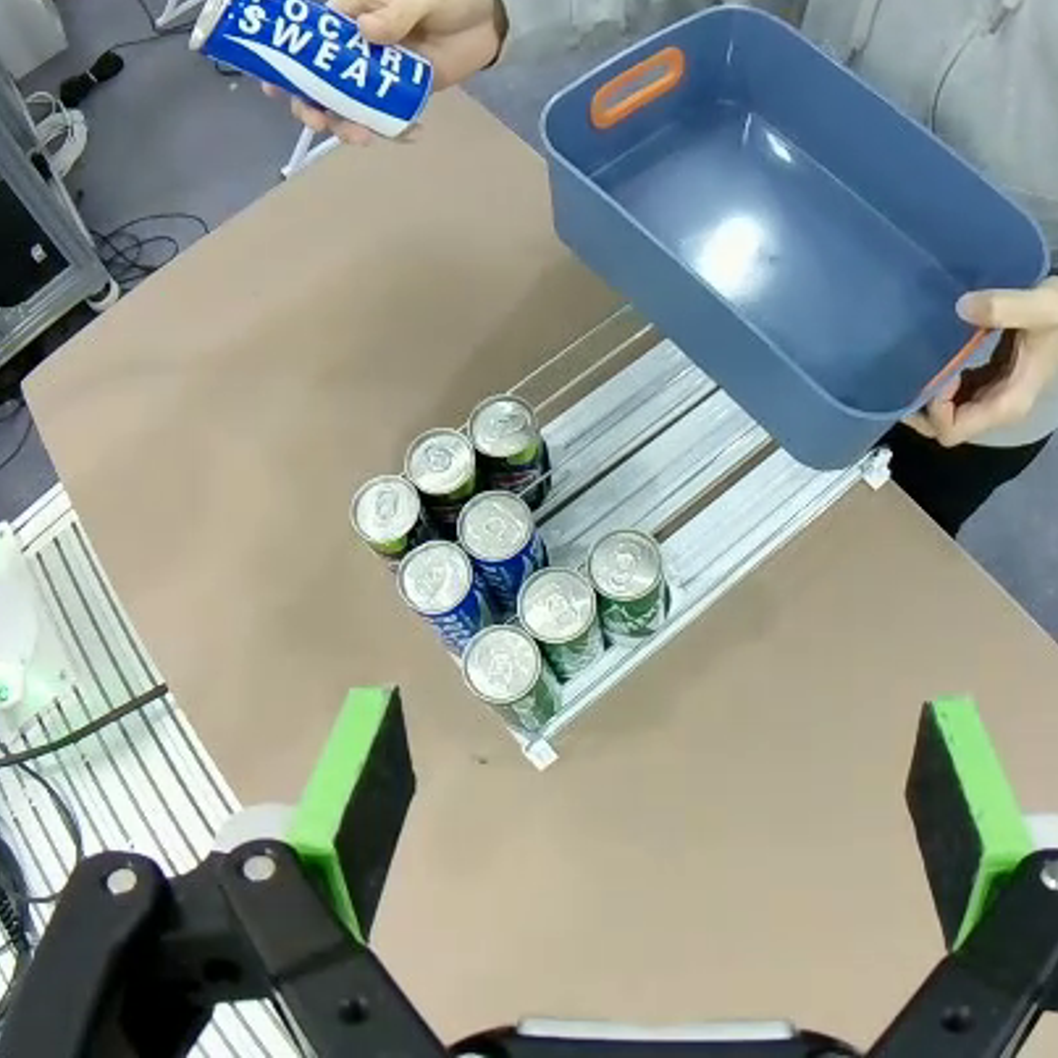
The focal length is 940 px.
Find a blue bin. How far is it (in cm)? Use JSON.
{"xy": [781, 219], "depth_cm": 66.3}
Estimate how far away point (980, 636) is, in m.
0.731
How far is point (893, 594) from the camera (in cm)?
74.9
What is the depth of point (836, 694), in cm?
71.8
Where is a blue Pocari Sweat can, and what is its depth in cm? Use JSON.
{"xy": [261, 27], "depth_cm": 41.7}
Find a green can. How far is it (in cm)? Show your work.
Location: (628, 571)
Edges: (596, 594), (662, 577)
Size in the image = √((662 - 596)² + (594 - 577)²) = 68 px
Actual size ≈ 4.5 cm
Distance from the camera = focal length × actual size / size in the image = 940 × 4.5 / 68 = 62.2 cm
